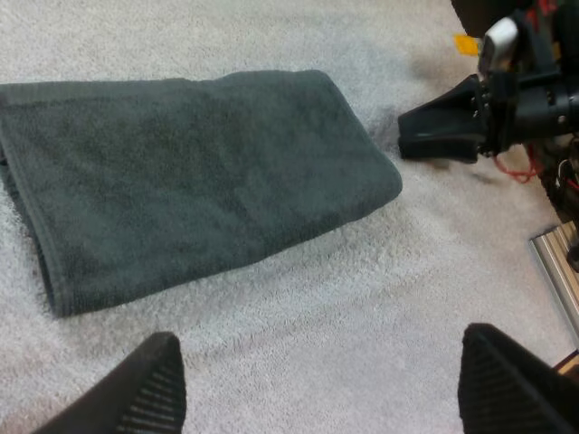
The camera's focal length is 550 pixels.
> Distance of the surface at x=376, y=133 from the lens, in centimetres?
51.7
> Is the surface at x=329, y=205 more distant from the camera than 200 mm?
Yes
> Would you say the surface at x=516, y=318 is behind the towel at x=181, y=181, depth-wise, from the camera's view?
Yes
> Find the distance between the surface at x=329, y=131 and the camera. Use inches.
18.7
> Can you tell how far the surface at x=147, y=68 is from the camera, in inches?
15.8
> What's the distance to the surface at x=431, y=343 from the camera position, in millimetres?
458
